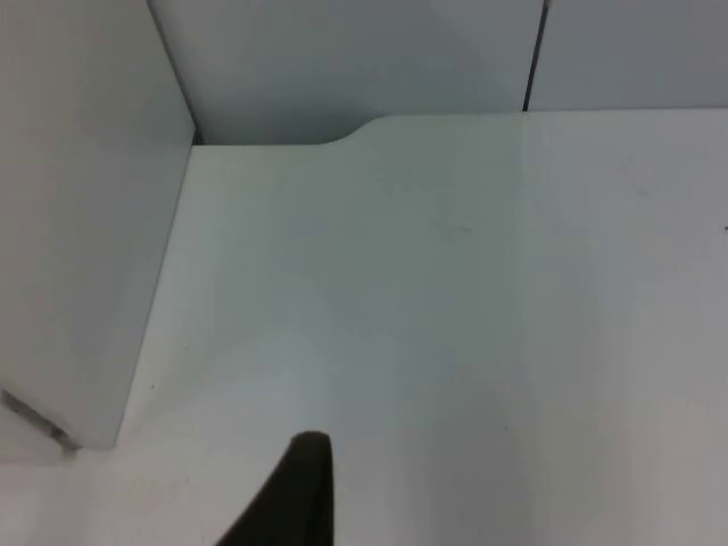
Measured from the camera, the table near (455, 341) is 44.7 cm away.
The range from the camera to point (80, 380) is 38.2 cm.
The distance between the camera and point (395, 157) comes out to 52.7 cm.
In this image, the depth of point (84, 287) is roughly 38.2 cm.
A string stretched from the table near (455, 341) to point (80, 380) would measure 22.4 cm.
The z-distance from the camera to point (121, 292) is 42.6 cm.
